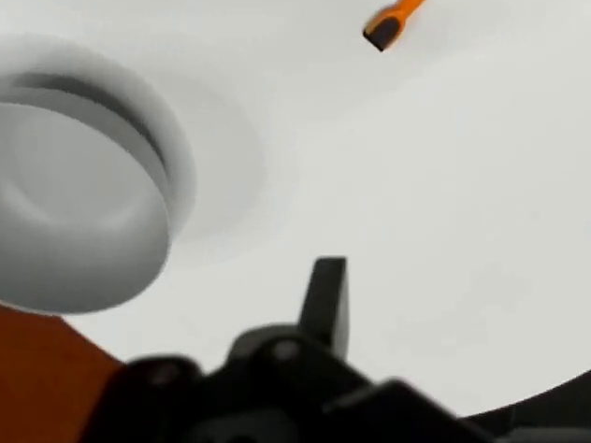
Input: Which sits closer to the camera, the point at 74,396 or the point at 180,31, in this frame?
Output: the point at 180,31
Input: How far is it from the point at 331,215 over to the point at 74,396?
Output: 46.4 inches
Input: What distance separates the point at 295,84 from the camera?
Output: 18.6 inches
